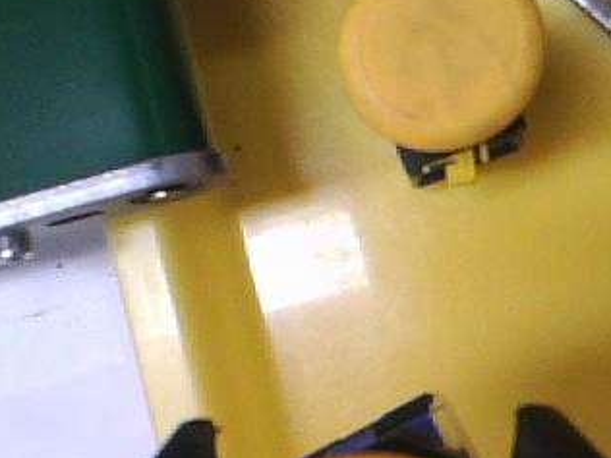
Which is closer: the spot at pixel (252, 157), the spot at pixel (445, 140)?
the spot at pixel (445, 140)

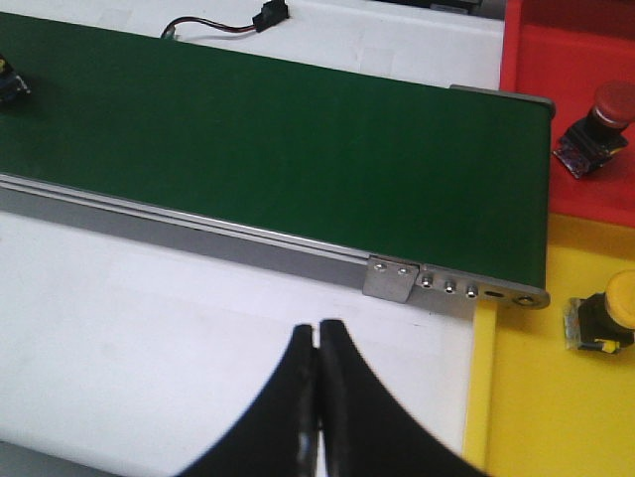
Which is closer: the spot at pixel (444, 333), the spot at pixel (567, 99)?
the spot at pixel (444, 333)

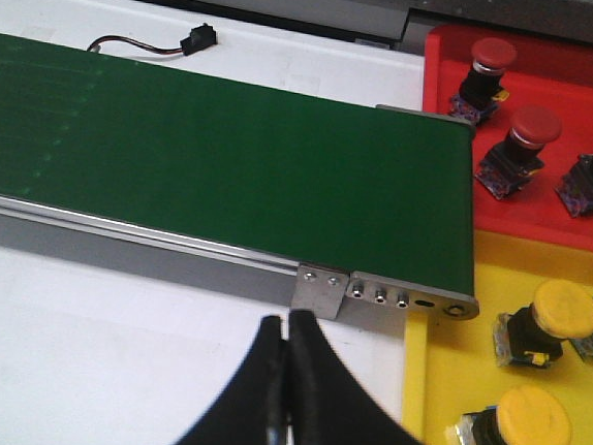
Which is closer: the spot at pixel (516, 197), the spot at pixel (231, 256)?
the spot at pixel (231, 256)

